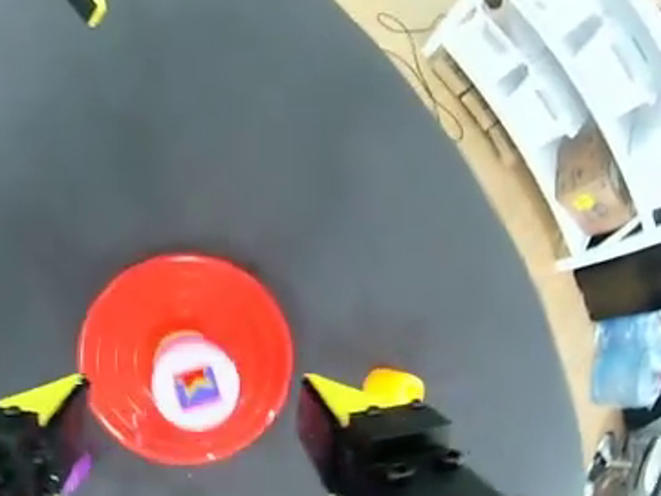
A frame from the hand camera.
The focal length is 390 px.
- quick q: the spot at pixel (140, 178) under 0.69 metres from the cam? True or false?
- true
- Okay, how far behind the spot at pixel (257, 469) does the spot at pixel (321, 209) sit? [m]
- 0.065 metres
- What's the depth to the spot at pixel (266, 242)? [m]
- 0.329 metres
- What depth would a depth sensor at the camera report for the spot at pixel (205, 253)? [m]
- 0.308 metres
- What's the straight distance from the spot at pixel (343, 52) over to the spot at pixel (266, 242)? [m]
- 0.243 metres
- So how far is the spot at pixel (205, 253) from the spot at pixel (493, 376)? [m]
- 0.338 metres
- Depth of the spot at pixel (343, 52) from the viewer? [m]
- 0.405 metres
